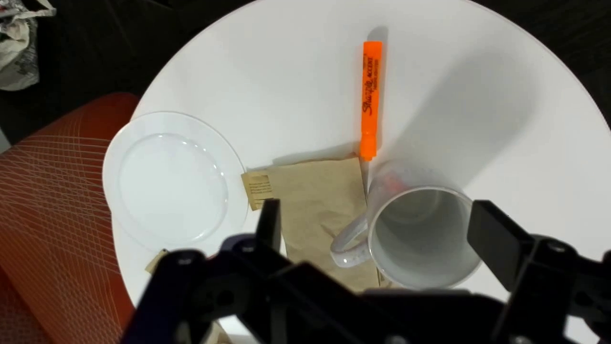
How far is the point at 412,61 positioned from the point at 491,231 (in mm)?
247

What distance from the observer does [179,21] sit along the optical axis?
48.50 inches

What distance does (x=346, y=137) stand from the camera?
1.232 feet

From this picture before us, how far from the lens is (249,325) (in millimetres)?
111

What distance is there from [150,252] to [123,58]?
111.3 centimetres

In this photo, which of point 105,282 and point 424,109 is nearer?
point 424,109

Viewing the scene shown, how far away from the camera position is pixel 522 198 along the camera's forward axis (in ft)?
1.193

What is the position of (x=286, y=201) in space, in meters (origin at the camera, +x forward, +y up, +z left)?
(0.400, -0.032, 0.025)

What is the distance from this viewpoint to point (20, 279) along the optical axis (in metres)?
0.844

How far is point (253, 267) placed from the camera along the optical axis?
0.104m

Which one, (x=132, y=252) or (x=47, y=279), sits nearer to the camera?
(x=132, y=252)

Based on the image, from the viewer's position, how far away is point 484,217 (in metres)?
0.146

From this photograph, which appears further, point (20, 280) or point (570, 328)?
point (20, 280)

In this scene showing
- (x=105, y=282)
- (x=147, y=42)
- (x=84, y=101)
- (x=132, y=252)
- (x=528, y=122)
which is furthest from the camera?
(x=84, y=101)

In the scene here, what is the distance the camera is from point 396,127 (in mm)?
364

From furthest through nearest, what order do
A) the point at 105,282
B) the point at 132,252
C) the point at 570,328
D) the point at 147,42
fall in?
1. the point at 147,42
2. the point at 105,282
3. the point at 132,252
4. the point at 570,328

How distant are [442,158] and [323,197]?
0.433ft

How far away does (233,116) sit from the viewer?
388 mm

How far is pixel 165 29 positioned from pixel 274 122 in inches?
42.71

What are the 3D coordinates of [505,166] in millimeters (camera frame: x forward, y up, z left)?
(358, 6, -202)

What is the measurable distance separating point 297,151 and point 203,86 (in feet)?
0.411

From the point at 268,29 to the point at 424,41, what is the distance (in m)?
0.156

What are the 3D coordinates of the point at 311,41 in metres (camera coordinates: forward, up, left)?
(0.356, 0.134, -0.003)
